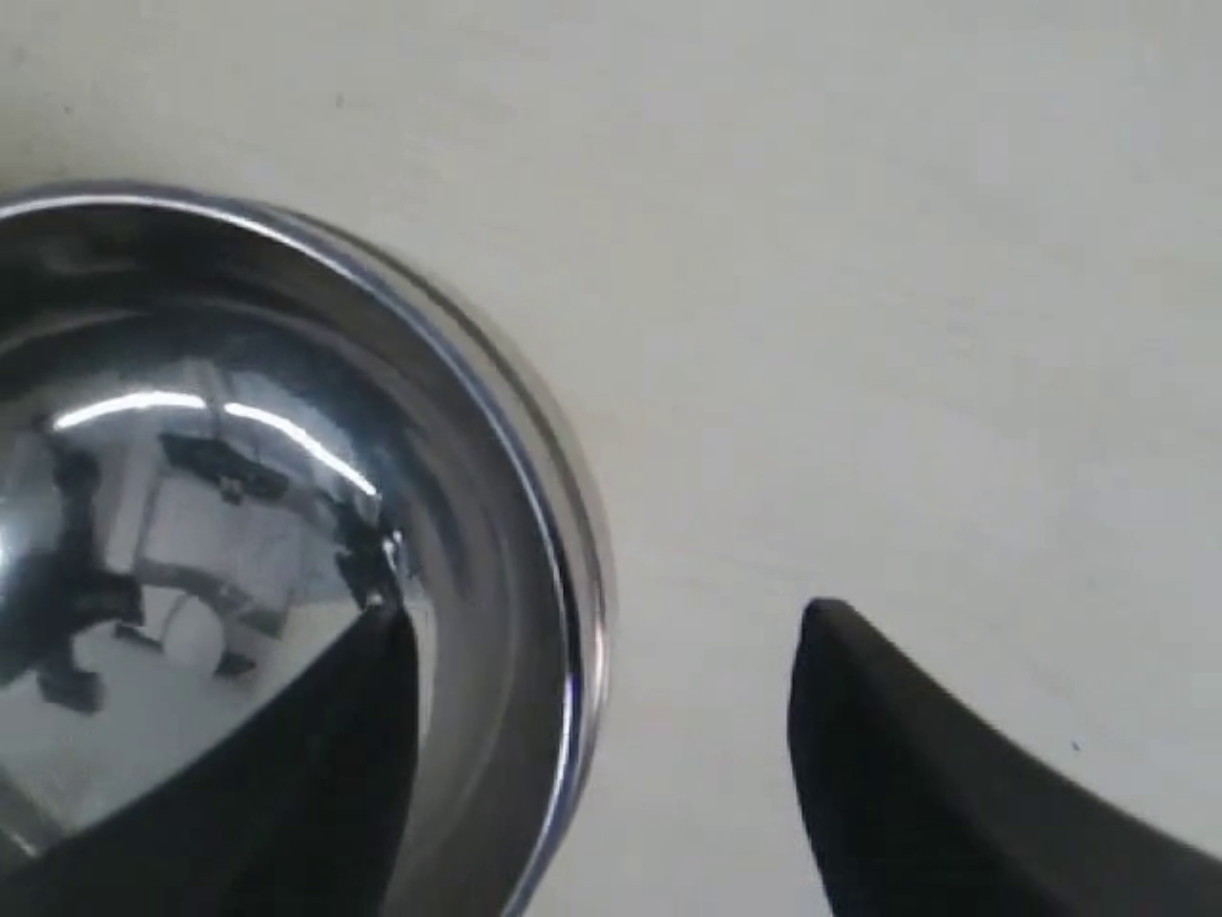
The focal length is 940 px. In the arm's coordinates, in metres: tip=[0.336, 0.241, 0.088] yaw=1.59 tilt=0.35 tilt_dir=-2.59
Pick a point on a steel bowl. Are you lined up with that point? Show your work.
Steel bowl: at (256, 386)
Going straight down, the gripper lands at: (672, 540)
Offset right in the image ≈ -0.066 m
Offset up in the image ≈ 0.033 m
Image right, in the arm's axes = (cos(yaw), sin(yaw)) = (cos(1.59), sin(1.59)) = (-0.019, 1.000)
Image up, in the arm's axes = (-sin(yaw), cos(yaw)) = (-1.000, -0.019)
Move = offset right × image right + offset up × image up = -0.066 × (-0.019, 1.000) + 0.033 × (-1.000, -0.019) = (-0.032, -0.067) m
Goal = tip + move = (0.336, 0.241) + (-0.032, -0.067) = (0.304, 0.174) m
Length of the move = √((-0.032)² + (-0.067)²) = 0.074 m
Lined up (within 0.02 m)? 0.074 ≥ 0.02, so no
